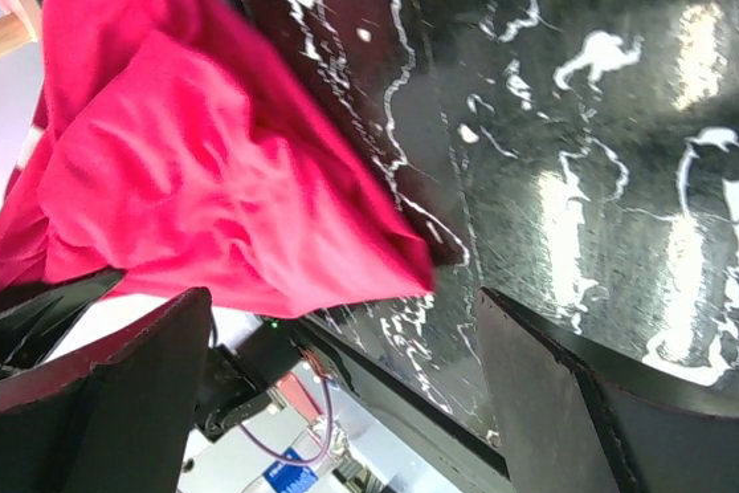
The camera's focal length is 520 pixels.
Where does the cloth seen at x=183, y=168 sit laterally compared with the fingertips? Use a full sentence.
With respect to the gripper tips, the lateral displacement of the cloth seen at x=183, y=168 is 7.5 centimeters left.
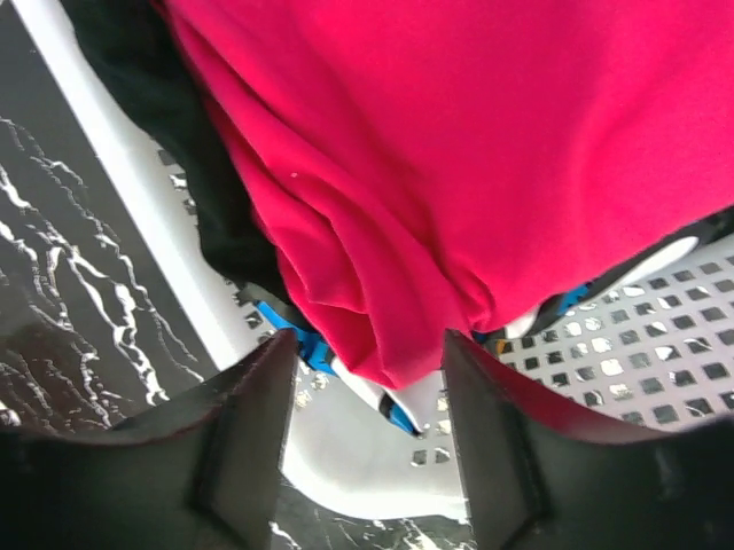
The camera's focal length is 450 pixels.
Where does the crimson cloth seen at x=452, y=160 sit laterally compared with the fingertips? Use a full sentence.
With respect to the gripper tips, the lateral displacement of the crimson cloth seen at x=452, y=160 is 3.1 centimeters right.
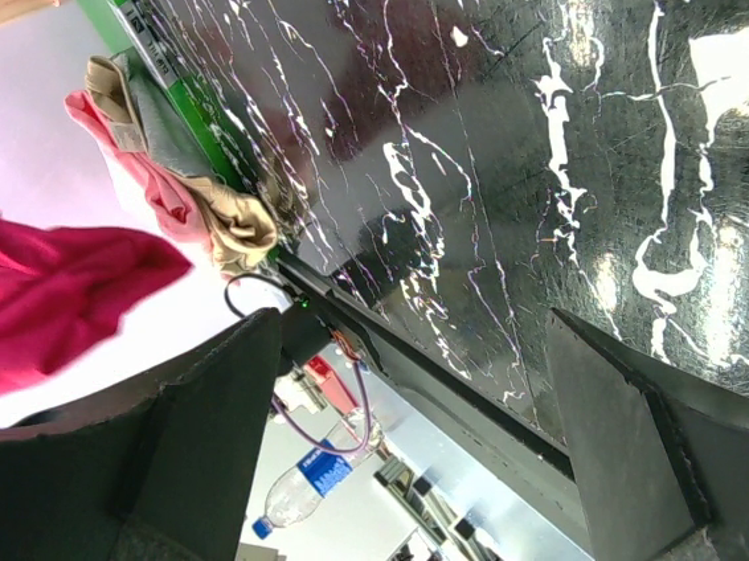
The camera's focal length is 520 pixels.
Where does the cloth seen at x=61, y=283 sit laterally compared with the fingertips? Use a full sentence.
With respect to the gripper tips, the lateral displacement of the cloth seen at x=61, y=283 is 28.5 centimeters left.
